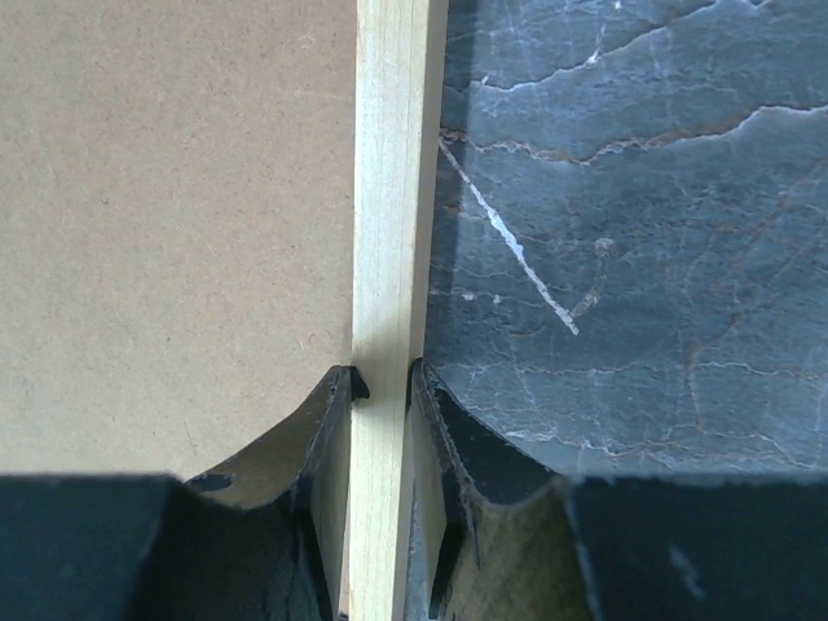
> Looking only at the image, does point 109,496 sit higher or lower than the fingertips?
Lower.
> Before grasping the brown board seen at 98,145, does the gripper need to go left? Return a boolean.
True
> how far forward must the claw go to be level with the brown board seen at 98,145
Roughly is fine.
0.05 metres.
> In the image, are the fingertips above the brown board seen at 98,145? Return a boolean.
False.
